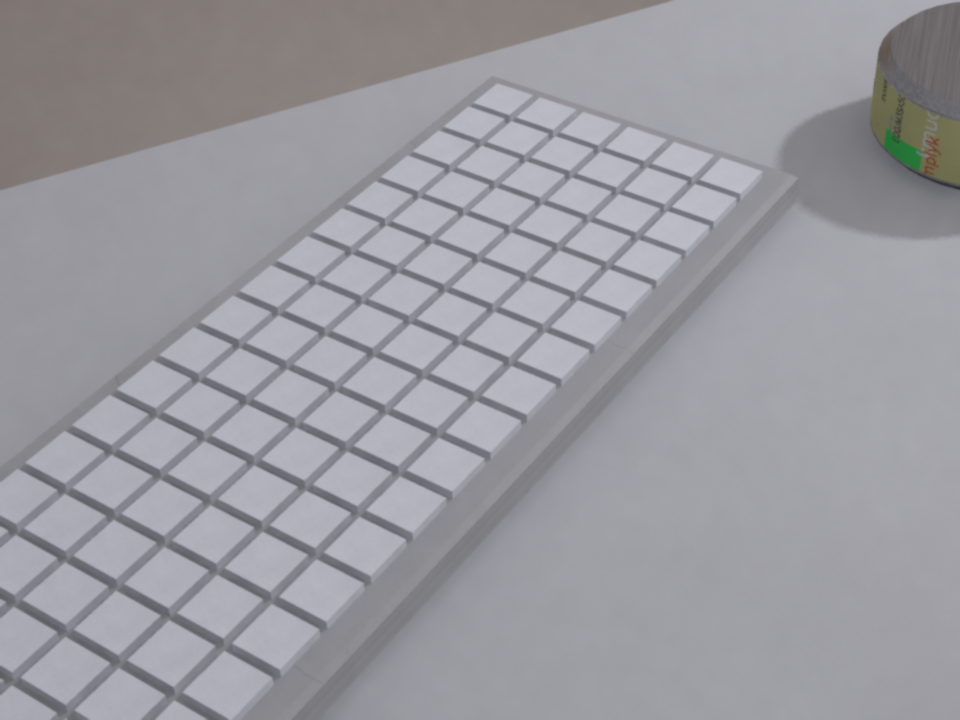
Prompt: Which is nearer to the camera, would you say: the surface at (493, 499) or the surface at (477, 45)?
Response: The surface at (493, 499).

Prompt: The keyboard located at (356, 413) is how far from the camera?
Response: About 51.3 centimeters.

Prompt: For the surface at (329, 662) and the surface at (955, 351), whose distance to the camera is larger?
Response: The surface at (955, 351).

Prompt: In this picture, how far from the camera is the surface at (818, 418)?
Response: About 53.0 centimeters.

